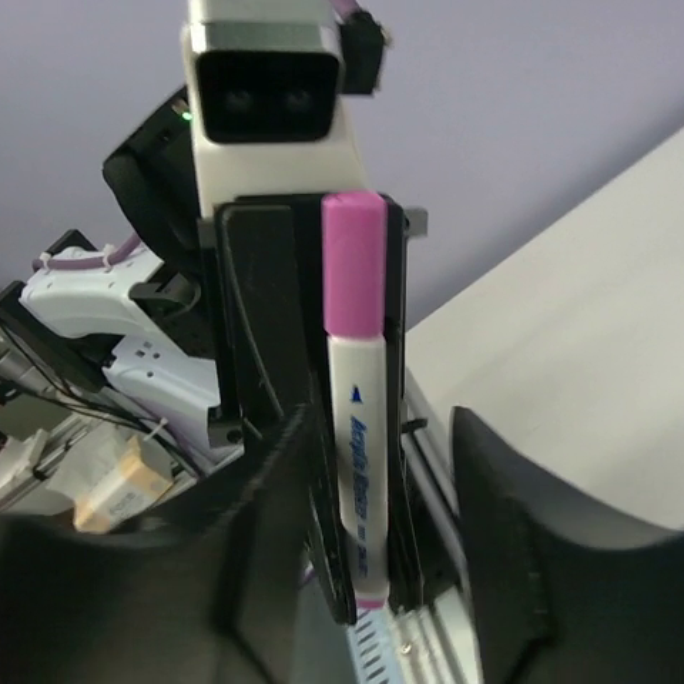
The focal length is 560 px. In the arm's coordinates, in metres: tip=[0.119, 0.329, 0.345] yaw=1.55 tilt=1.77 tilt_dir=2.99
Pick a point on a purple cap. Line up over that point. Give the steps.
Purple cap: pixel (352, 214)
Going straight down, the gripper lands: below the picture
Gap right in the picture ~ 0.027 m
Gap up in the picture ~ -0.003 m
Picture right, in the arm's axes = (cos(yaw), sin(yaw)) = (cos(1.55), sin(1.55)) = (0.021, 1.000)
Picture up, in the arm's axes = (-sin(yaw), cos(yaw)) = (-1.000, 0.021)
Move = gap right * picture right + gap up * picture up = 0.027 * (0.021, 1.000) + (-0.003) * (-1.000, 0.021) = (0.004, 0.027) m
New position = tip + move = (0.119, 0.329) + (0.004, 0.027) = (0.123, 0.356) m
Distance to move = sqrt(0.004**2 + 0.027**2) = 0.027 m
Lined up before the move (within 0.02 m)? 0.027 >= 0.02, so no
